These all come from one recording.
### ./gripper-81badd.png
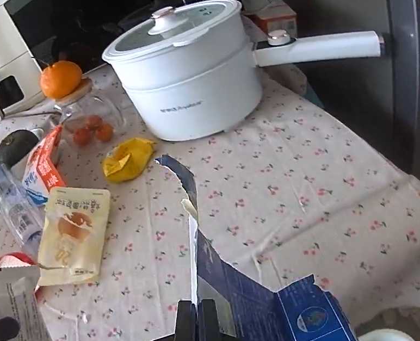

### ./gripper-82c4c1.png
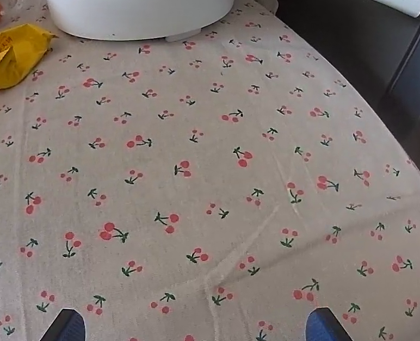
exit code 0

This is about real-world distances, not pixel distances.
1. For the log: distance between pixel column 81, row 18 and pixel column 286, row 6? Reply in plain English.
Pixel column 81, row 18 and pixel column 286, row 6 are 49.1 centimeters apart.
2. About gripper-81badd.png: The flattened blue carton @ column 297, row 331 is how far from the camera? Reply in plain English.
The flattened blue carton @ column 297, row 331 is at a depth of 15.3 centimeters.
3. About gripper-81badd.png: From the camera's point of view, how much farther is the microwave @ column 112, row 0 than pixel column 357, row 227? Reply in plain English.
Measured from the camera, the microwave @ column 112, row 0 sits behind pixel column 357, row 227 by 26.7 centimeters.
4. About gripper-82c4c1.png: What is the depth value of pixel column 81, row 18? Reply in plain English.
The photo places pixel column 81, row 18 at a depth of 28.4 centimeters.
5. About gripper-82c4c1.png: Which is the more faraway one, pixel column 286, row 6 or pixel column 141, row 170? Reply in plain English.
Of the pair pixel column 286, row 6 and pixel column 141, row 170, the one farther out is pixel column 286, row 6.
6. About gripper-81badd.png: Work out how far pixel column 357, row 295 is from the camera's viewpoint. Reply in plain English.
The distance between the lens and pixel column 357, row 295 is 28.0 centimeters.
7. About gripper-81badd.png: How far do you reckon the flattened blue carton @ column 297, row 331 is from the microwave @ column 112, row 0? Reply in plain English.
A string stretched from the flattened blue carton @ column 297, row 331 to the microwave @ column 112, row 0 would measure 65.8 centimeters.
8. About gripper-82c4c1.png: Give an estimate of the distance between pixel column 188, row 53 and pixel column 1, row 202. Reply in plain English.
The actual distance between pixel column 188, row 53 and pixel column 1, row 202 is close to 21.4 centimeters.
